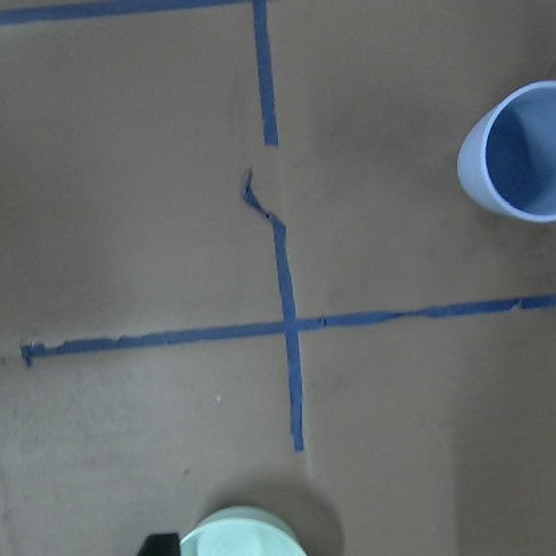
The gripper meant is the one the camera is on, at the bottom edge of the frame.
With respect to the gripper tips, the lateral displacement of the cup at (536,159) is 14.3 cm to the right.
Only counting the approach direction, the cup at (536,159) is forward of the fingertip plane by 30.1 cm.
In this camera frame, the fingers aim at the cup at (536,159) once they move up.
